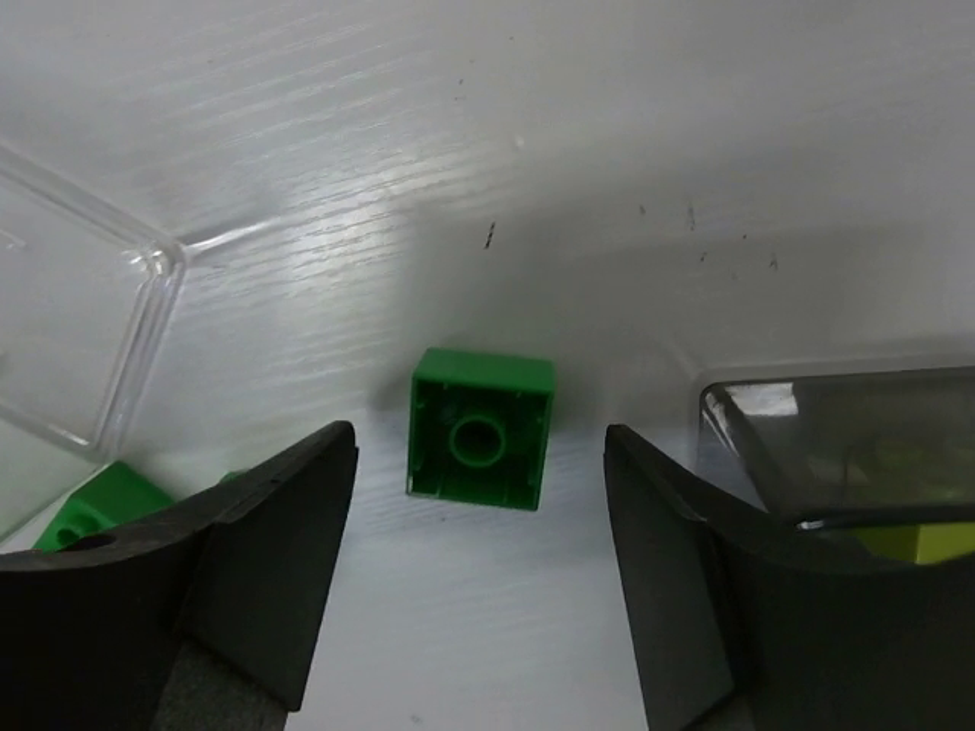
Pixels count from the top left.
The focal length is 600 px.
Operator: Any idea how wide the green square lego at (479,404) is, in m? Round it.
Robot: 0.03 m
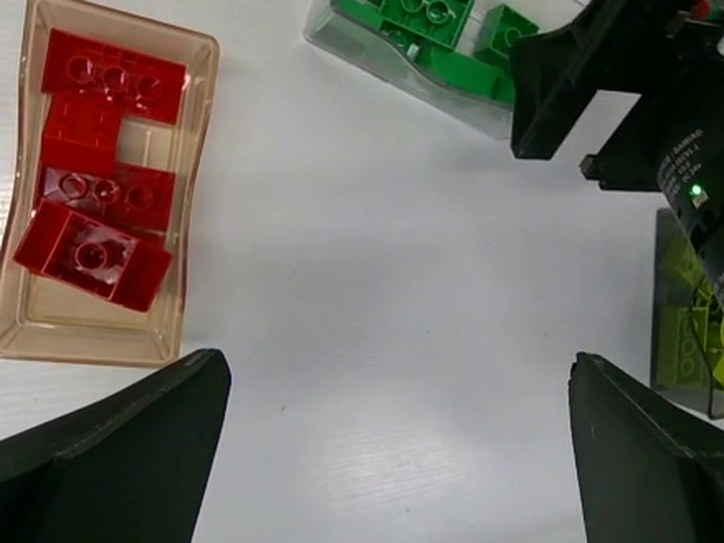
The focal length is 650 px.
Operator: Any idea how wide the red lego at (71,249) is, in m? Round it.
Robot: 0.03 m
